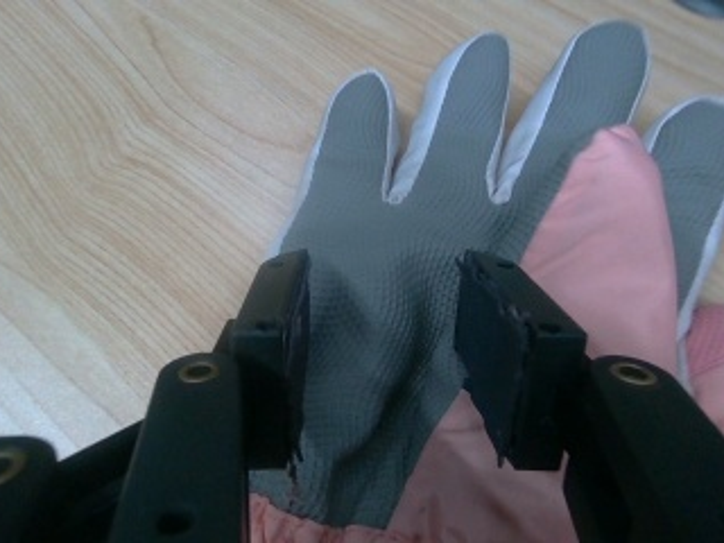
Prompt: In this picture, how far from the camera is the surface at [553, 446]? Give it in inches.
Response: Around 3.0 inches

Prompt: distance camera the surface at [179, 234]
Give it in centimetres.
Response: Around 15.4 centimetres

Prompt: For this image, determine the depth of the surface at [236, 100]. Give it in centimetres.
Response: Around 17.6 centimetres

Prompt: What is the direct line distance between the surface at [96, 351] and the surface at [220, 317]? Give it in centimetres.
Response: Around 3.7 centimetres

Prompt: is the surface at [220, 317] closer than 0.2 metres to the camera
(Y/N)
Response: Y

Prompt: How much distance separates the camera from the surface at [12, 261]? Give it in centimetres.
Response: Around 15.1 centimetres

